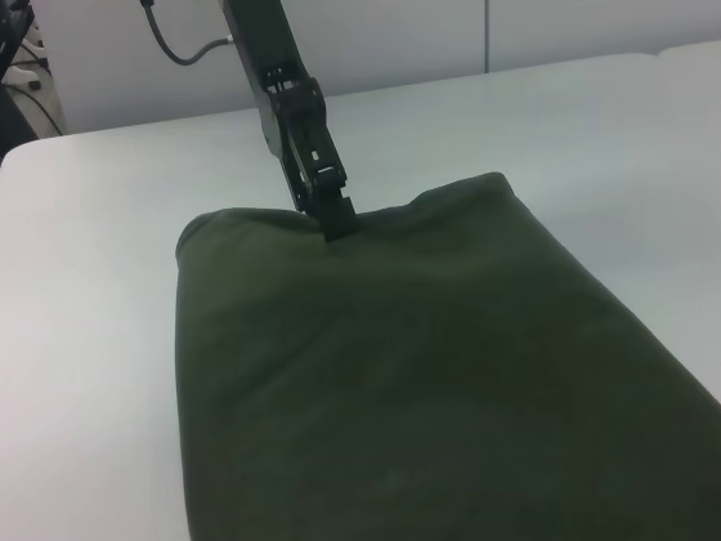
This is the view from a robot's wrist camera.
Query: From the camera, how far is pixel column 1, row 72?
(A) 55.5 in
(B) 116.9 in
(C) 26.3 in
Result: A
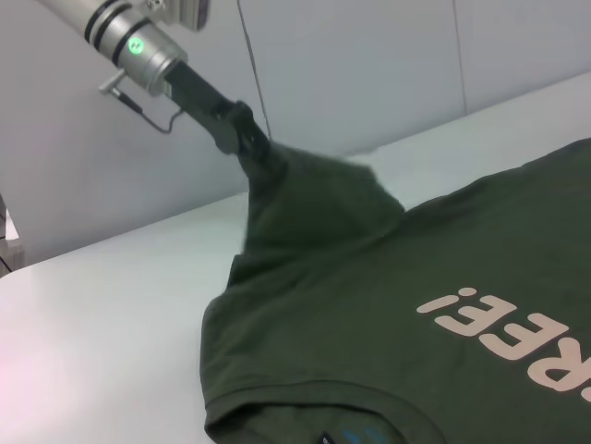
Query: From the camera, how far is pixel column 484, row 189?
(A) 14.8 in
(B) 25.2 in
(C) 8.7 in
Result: B
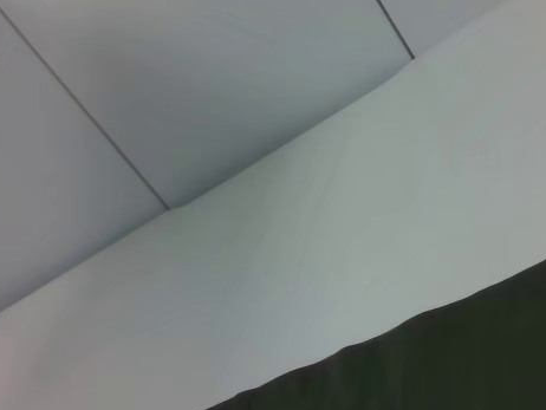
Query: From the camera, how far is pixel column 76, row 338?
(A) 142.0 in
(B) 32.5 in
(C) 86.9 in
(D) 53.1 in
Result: B
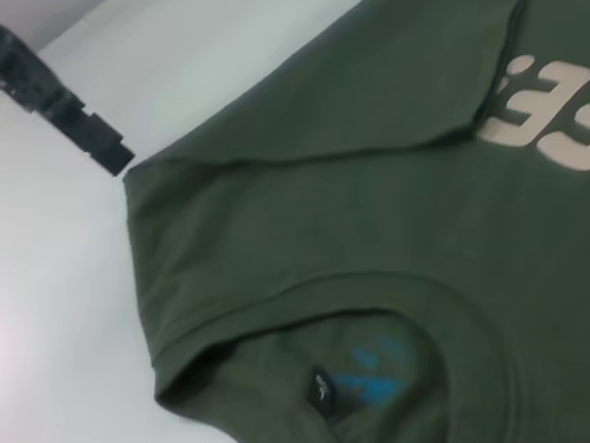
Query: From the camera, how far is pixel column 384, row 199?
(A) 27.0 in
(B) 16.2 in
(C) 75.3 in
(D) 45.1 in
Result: B
